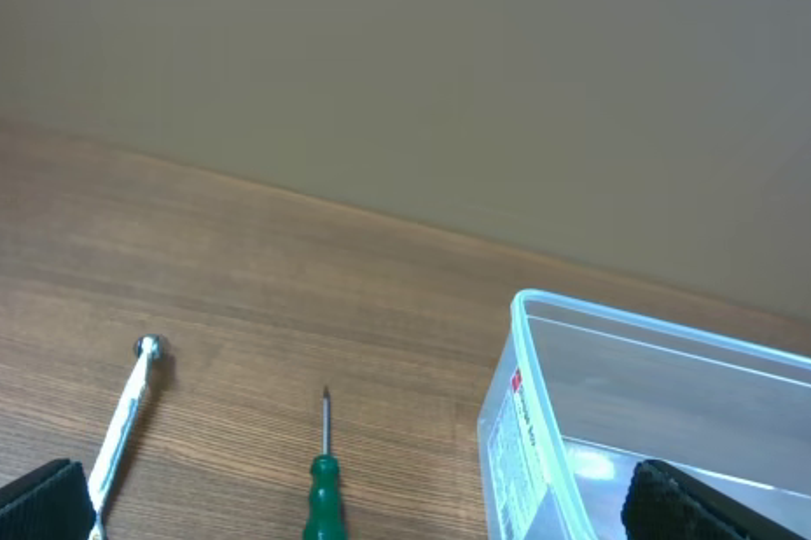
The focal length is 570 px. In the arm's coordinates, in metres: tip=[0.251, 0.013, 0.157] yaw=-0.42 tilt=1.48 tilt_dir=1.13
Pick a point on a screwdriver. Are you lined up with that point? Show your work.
Screwdriver: at (324, 530)
Going straight down, the gripper lands: below the picture
Offset right in the picture ≈ 0.019 m
Offset up in the picture ≈ 0.102 m
Picture right, in the arm's axes = (cos(yaw), sin(yaw)) = (cos(-0.42), sin(-0.42)) = (0.913, -0.408)
Picture up, in the arm's axes = (-sin(yaw), cos(yaw)) = (0.408, 0.913)
Move = offset right × picture right + offset up × picture up = 0.019 × (0.913, -0.408) + 0.102 × (0.408, 0.913) = (0.059, 0.085) m
Target = tip + move = (0.251, 0.013) + (0.059, 0.085) = (0.310, 0.098) m
Length of the move = √(0.059² + 0.085²) = 0.103 m
Lined up (within 0.02 m)? 0.103 ≥ 0.02, so no
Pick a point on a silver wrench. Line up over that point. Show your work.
Silver wrench: at (149, 345)
Going straight down, the gripper lands: below the picture
Offset right in the picture ≈ -0.093 m
Offset up in the picture ≈ 0.204 m
Picture right, in the arm's axes = (cos(yaw), sin(yaw)) = (cos(-0.42), sin(-0.42)) = (0.913, -0.408)
Picture up, in the arm's axes = (-sin(yaw), cos(yaw)) = (0.408, 0.913)
Move = offset right × picture right + offset up × picture up = -0.093 × (0.913, -0.408) + 0.204 × (0.408, 0.913) = (-0.002, 0.224) m
Target = tip + move = (0.251, 0.013) + (-0.002, 0.224) = (0.249, 0.237) m
Length of the move = √((-0.002)² + 0.224²) = 0.224 m
Lined up to begin with (within 0.02 m)? 0.224 ≥ 0.02, so no
